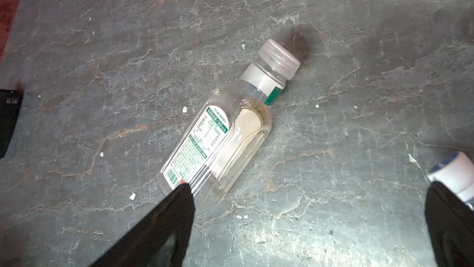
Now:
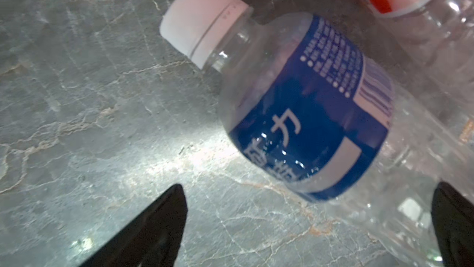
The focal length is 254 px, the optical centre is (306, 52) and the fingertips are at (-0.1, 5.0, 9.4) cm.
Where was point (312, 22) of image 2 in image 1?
out of view
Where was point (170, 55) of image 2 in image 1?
[407, 179]
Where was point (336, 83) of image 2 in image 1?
out of view
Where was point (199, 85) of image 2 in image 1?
[419, 207]
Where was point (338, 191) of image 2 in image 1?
out of view
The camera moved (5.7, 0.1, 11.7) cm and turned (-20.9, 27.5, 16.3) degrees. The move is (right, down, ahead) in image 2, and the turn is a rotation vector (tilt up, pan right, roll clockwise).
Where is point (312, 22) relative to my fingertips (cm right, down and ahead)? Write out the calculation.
In image 1: out of view, so can't triangulate
Estimated depth: about 9.7 cm
Right of the camera = (x - centre x) * depth / focal length = (312 - 306) * 9.7 / 254 = 0.2 cm
Down from the camera = (y - centre y) * depth / focal length = (22 - 52) * 9.7 / 254 = -1.1 cm
From the fingertips = (right, down, depth) - fingertips = (0.2, -1.1, 9.7) - (-0.1, 5.0, 9.4) = (0.3, -6.1, 0.3) cm
Is that point where the fingertips would close? no
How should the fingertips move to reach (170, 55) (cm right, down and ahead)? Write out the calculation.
In image 1: (407, 179)
Lens distortion: small
Corrected for the turn = (407, 179) rotated by (20.9, -27.5, -16.3) degrees = (292, 60)
Parallax in x = 292 - 170 = 122 px
Pixels from centre = 292 - 306 = -14 px
Depth = (focal length * move right - pixels from centre * move ahead) / parallax = (254 * 5.7 - (-14) * 11.7) / 122 = (1447.8 - (-163.8)) / 122 = 1611.6 / 122 = 13.2 cm
Right of the camera = (x - centre x) * depth / focal length = (170 - 306) * 13.2 / 254 = -7.1 cm
Down from the camera = (y - centre y) * depth / focal length = (55 - 52) * 13.2 / 254 = 0.2 cm
From the fingertips = (right, down, depth) - fingertips = (-7.1, 0.2, 13.2) - (-0.1, 5.0, 9.4) = (-7.0, -4.8, 3.8) cm
Is that point where the fingertips would close? no
